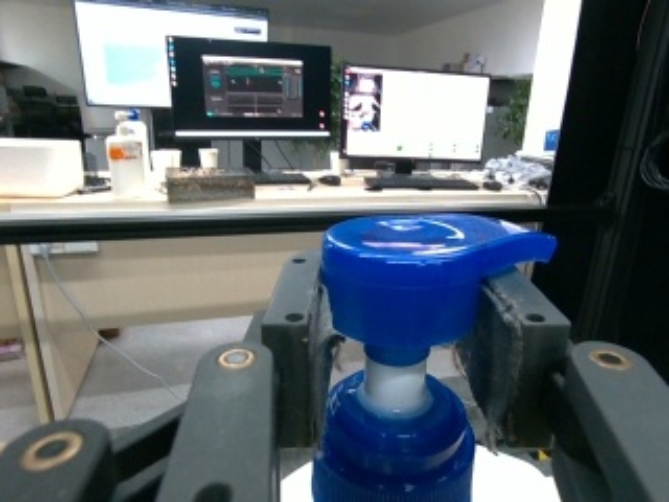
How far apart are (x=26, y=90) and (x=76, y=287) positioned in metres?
5.482

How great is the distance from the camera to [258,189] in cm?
161.1

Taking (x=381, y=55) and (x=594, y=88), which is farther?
(x=381, y=55)

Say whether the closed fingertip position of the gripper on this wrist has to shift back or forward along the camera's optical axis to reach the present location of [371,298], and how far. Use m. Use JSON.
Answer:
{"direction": "back", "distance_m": 0.027}

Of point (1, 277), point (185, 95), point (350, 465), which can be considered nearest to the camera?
point (350, 465)

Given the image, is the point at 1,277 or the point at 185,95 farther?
the point at 185,95

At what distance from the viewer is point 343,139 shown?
1808 mm

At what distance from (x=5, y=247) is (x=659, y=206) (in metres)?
1.841

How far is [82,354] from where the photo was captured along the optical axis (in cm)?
177.8

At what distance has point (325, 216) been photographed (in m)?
1.049

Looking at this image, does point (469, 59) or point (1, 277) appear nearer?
point (1, 277)

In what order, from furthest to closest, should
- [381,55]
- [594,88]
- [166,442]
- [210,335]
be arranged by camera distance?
[381,55] → [210,335] → [594,88] → [166,442]

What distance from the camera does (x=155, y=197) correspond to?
1.403m

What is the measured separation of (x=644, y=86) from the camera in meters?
1.132

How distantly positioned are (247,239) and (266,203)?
0.646 feet

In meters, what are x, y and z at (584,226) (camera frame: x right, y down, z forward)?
(0.746, -0.072, 1.311)

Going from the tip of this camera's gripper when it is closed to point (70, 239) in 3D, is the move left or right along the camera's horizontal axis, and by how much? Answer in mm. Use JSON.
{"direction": "left", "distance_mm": 523}

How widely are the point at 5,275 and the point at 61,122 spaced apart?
528.4 centimetres

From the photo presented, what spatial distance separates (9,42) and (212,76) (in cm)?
527.5

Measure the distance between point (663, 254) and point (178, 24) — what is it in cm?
415.1

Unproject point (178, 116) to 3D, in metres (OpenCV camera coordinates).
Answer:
(-0.580, -0.505, 1.713)

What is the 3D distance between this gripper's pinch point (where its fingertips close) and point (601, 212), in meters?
1.365

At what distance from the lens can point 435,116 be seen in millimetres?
1822

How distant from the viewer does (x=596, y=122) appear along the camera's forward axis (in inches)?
47.58

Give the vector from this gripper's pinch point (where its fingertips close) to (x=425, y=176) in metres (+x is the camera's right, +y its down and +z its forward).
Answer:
(0.361, -0.313, 1.742)

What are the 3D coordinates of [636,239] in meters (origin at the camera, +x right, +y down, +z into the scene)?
(0.875, -0.033, 1.262)

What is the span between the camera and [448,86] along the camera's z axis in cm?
179.3
